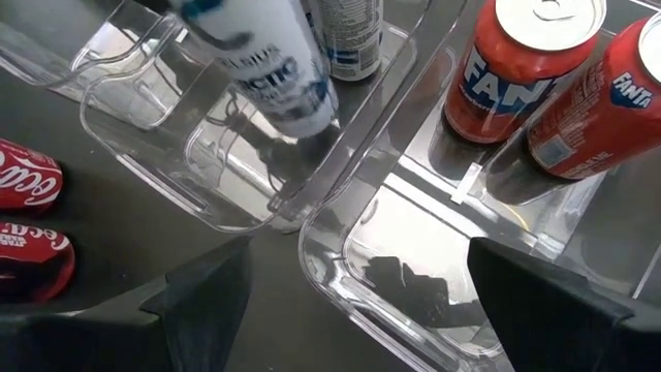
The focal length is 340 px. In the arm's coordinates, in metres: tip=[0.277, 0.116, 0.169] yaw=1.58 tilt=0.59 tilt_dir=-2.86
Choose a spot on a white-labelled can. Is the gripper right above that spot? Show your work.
White-labelled can: pixel (349, 17)
Spot straight below the gripper: (381, 253)
Gap right in the image ≈ -0.015 m
Gap up in the image ≈ 0.164 m
Image right, in the arm's axes = (cos(yaw), sin(yaw)) = (cos(1.58), sin(1.58)) = (-0.009, 1.000)
Image up, in the arm's axes = (-sin(yaw), cos(yaw)) = (-1.000, -0.009)
Move = gap right × image right + gap up × image up = -0.015 × (-0.009, 1.000) + 0.164 × (-1.000, -0.009) = (-0.164, -0.016) m
Goal = tip + move = (0.277, 0.116) + (-0.164, -0.016) = (0.113, 0.100) m
Distance to move = √((-0.164)² + (-0.016)²) = 0.165 m
Lined up (within 0.02 m)? 0.165 ≥ 0.02, so no
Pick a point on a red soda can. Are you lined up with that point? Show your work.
Red soda can: pixel (31, 172)
Spot straight below the gripper: (381, 253)
Gap right in the image ≈ -0.313 m
Gap up in the image ≈ 0.070 m
Image right, in the arm's axes = (cos(yaw), sin(yaw)) = (cos(1.58), sin(1.58)) = (-0.009, 1.000)
Image up, in the arm's axes = (-sin(yaw), cos(yaw)) = (-1.000, -0.009)
Move = gap right × image right + gap up × image up = -0.313 × (-0.009, 1.000) + 0.070 × (-1.000, -0.009) = (-0.067, -0.314) m
Goal = tip + move = (0.277, 0.116) + (-0.067, -0.314) = (0.210, -0.198) m
Distance to move = √((-0.067)² + (-0.314)²) = 0.321 m
Lined up (within 0.02 m)? 0.321 ≥ 0.02, so no
